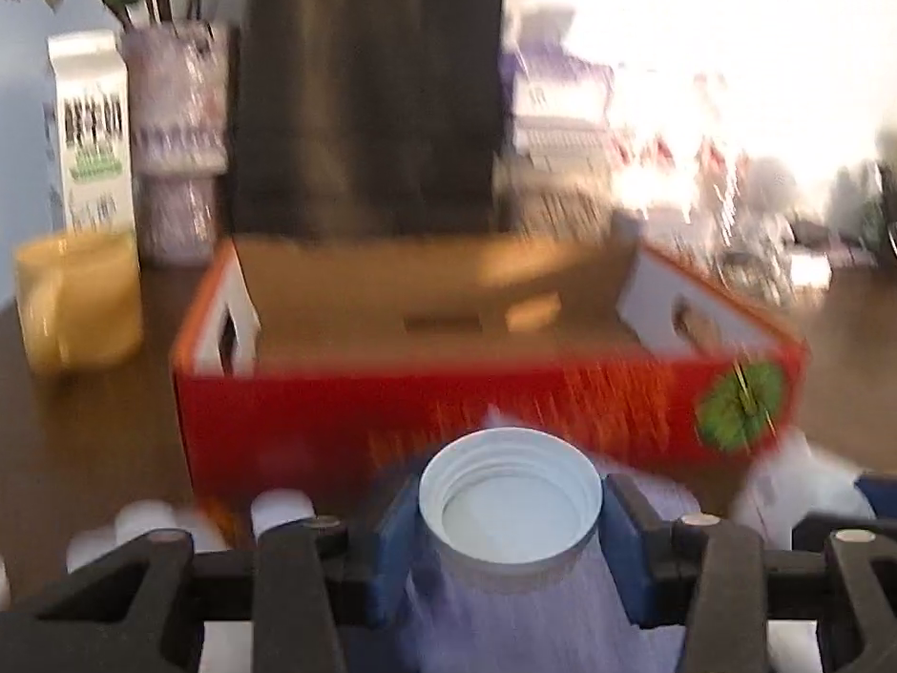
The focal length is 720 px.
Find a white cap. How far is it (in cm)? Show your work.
Pixel: (511, 508)
Opposite edges: (420, 509), (600, 509)
Apparent size = 600 − 420 = 180 px
True size ≈ 3.3 cm
Distance from the camera = focal length × true size / apparent size = 720 × 3.3 / 180 = 13.2 cm
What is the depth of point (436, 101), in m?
0.663
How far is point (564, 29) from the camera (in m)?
0.648
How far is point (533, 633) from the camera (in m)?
0.191
